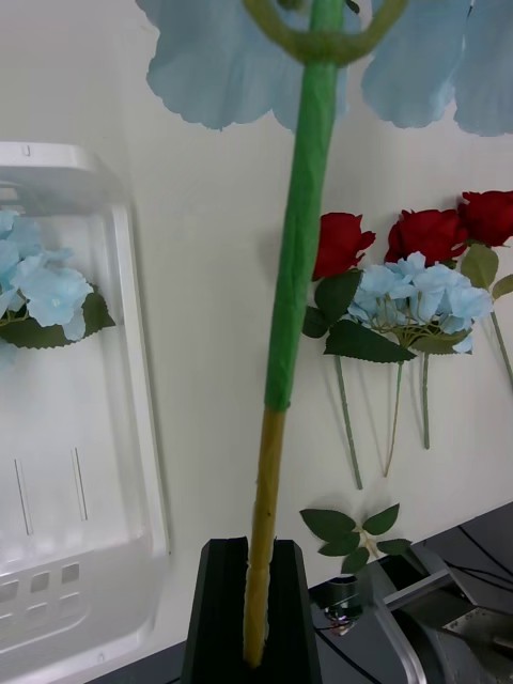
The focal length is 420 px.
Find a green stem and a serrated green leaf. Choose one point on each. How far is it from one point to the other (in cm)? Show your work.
Green stem: at (357, 468), depth ≈ 52.7 cm
Serrated green leaf: at (384, 521), depth ≈ 52.0 cm
Offset across the image ≈ 7.1 cm
Depth offset = 52.7 - 52.0 = 0.7 cm
Distance = √(offset across the image² + depth offset²) = √(7.1² + 0.7²) = 7.1 cm
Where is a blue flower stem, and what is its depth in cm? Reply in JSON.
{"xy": [424, 381], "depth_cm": 55.3}
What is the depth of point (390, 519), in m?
0.519
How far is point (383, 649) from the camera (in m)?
0.773
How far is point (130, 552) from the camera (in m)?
0.400
